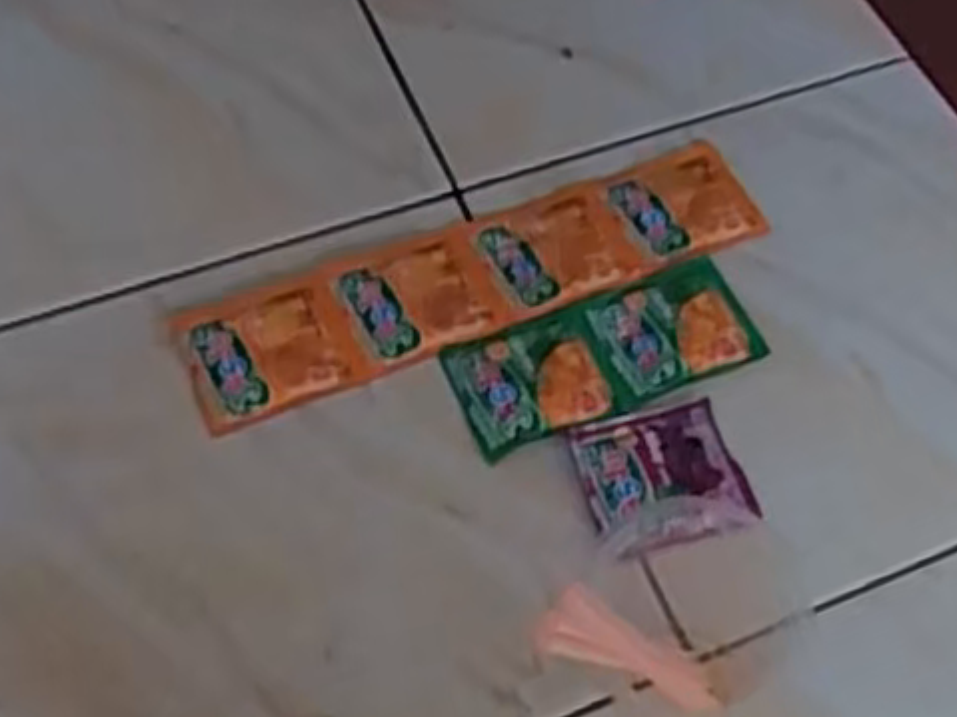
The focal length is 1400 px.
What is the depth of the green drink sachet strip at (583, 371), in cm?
70.7
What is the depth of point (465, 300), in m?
0.726
